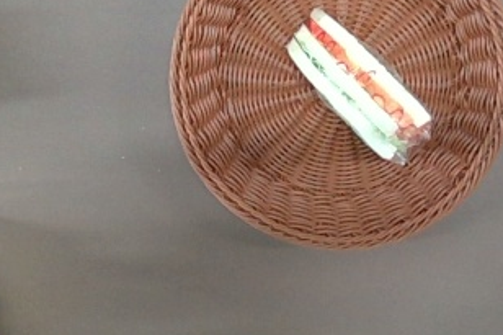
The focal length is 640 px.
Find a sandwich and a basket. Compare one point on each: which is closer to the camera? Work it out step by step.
Sandwich: at (358, 84), depth ≈ 49.8 cm
Basket: at (263, 174), depth ≈ 60.0 cm
Compare the depths: 49.8 < 60.0
Closer: sandwich
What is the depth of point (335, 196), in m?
0.604
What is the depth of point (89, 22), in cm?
58.0
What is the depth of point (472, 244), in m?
0.630
